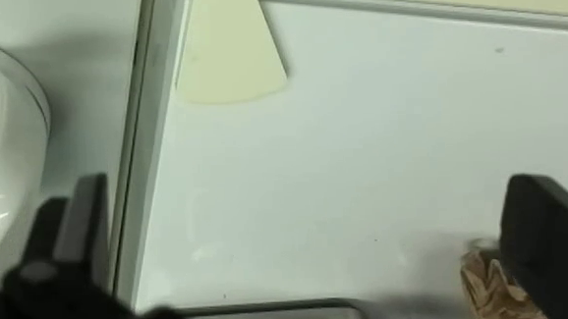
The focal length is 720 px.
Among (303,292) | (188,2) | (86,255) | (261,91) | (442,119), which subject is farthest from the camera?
(303,292)

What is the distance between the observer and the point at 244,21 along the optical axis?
1.449 feet

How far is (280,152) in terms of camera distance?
0.53 meters

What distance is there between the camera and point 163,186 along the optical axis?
0.53 m

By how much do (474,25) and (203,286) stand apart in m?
0.29

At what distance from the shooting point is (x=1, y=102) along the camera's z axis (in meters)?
0.50

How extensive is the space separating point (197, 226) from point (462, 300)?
0.25m

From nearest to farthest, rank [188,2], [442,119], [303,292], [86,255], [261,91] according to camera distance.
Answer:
1. [86,255]
2. [188,2]
3. [261,91]
4. [442,119]
5. [303,292]

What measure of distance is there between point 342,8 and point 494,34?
10.5cm

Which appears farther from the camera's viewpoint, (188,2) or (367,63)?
(367,63)

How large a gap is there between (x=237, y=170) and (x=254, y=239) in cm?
7.1

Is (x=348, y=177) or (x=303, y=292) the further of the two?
(x=303, y=292)

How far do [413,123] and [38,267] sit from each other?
439 millimetres

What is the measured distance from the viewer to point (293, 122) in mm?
513

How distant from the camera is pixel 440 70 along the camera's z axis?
505mm

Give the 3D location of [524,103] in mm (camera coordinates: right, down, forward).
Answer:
(165, -40, 535)

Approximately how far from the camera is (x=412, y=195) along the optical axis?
1.883 ft

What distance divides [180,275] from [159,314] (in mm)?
501

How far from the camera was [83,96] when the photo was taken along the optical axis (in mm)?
620

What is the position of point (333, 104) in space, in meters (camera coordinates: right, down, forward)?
(0.033, -0.038, 0.509)

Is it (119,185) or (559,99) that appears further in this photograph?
(119,185)

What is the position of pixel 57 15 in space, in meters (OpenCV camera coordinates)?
(-0.184, -0.118, 0.563)

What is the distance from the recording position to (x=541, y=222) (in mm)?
156
